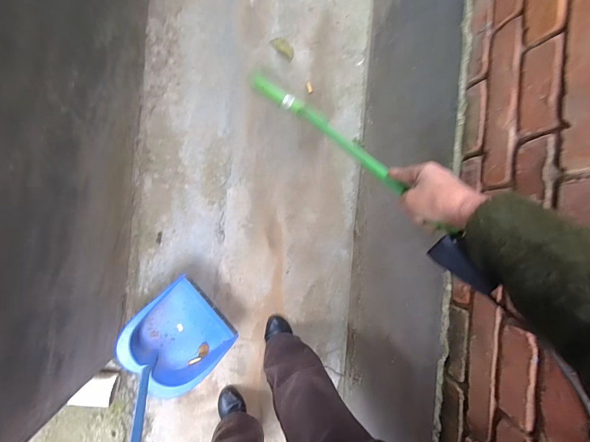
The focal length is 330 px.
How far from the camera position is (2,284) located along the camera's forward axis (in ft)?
1.424

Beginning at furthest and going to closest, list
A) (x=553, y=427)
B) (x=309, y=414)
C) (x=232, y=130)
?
(x=232, y=130), (x=309, y=414), (x=553, y=427)

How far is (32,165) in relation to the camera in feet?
1.556

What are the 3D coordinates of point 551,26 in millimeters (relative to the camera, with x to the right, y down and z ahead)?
(319, -242, 407)

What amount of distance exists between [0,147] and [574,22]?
0.709 meters

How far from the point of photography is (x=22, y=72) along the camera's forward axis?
446 millimetres

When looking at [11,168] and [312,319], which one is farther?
[312,319]

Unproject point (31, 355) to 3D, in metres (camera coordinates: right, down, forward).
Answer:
(-0.404, 0.207, 0.502)

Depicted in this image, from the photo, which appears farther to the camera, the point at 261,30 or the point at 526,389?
the point at 261,30

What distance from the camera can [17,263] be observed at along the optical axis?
45.8 centimetres

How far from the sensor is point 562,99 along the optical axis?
38.2cm

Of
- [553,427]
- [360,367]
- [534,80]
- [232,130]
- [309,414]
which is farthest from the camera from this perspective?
[232,130]

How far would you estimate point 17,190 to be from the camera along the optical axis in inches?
17.62

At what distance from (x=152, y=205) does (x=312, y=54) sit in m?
0.679

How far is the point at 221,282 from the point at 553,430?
2.693 ft

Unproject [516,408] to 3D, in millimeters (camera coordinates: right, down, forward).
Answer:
(276, 234, 407)

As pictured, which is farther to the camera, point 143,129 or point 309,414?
point 143,129

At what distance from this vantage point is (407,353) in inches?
25.70

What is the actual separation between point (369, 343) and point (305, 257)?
317 mm

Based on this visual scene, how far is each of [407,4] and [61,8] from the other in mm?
721

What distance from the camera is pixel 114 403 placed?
0.873m

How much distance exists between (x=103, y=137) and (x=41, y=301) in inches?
13.89

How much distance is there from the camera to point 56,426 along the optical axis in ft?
2.780
